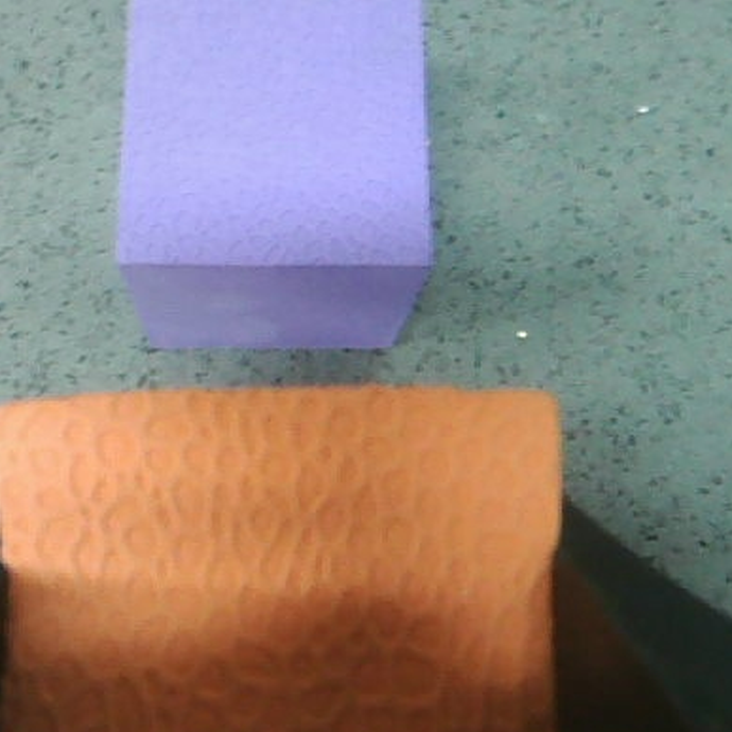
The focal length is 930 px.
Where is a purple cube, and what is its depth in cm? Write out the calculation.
Position in the image: (277, 176)
Opposite edges: (122, 169), (426, 169)
Size in the image = 426 − 122 = 304 px
Actual size ≈ 5.9 cm
Distance from the camera = focal length × actual size / size in the image = 930 × 5.9 / 304 = 18.0 cm
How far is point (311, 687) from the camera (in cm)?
9.1
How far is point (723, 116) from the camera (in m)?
0.250
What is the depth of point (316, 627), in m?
0.091
